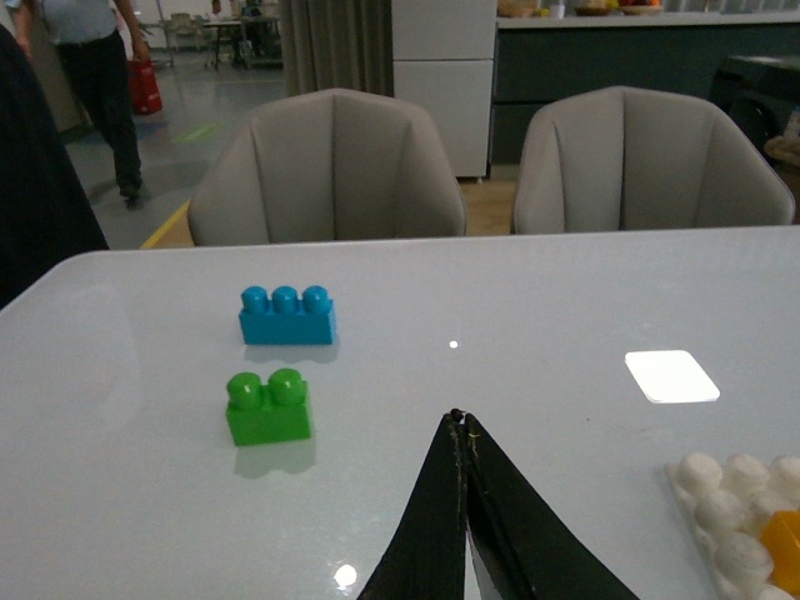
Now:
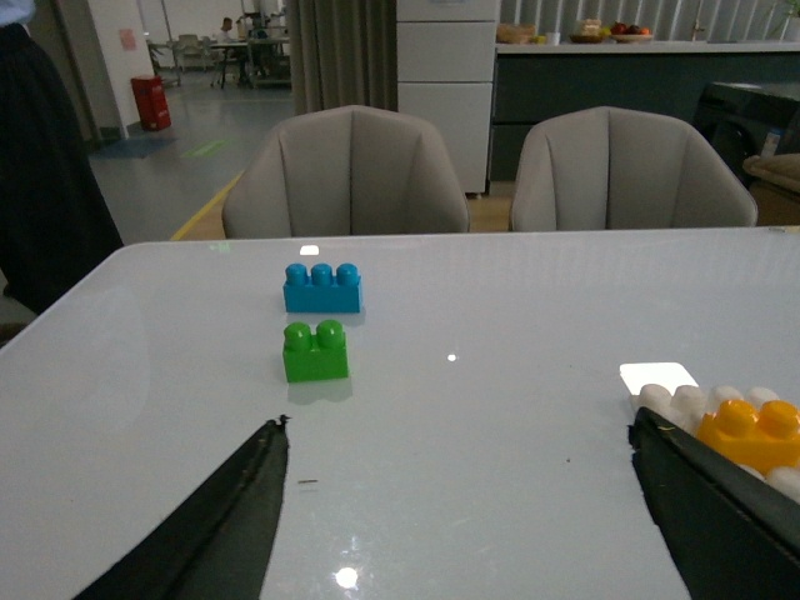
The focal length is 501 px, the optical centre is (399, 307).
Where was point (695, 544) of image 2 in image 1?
on the gripper
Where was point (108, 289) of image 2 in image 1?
[43, 312]
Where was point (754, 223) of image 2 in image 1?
[791, 218]
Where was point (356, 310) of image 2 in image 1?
[328, 341]
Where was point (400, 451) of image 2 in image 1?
[369, 551]
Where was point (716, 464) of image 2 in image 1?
on the gripper
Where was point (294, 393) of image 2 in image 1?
[243, 460]
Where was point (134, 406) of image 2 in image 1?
[42, 480]
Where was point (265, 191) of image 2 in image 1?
[237, 188]
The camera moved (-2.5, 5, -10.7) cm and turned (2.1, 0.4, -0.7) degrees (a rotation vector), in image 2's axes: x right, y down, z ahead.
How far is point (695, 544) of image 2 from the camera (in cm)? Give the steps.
Same point in image 1: it moves with the camera, so can't triangulate
Estimated depth ≈ 8.1 cm
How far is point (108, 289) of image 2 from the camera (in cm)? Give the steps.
Same point in image 1: (43, 312)
Lens distortion: small
With the camera's turn undone = (43, 312) rotated by (-2.1, -0.4, 0.7) degrees = (37, 326)
Disparity in x = 37 − 108 = -71 px
Pixels from centre = 37 − 399 = -362 px
Depth = (focal length × move right − pixels from centre × move ahead) ÷ disparity = (501 × (-2.5) − (-362) × (-10.7)) ÷ (-71) = (-1252.5 − 3873.4) ÷ (-71) = -5125.9 ÷ (-71) = 72.2 cm
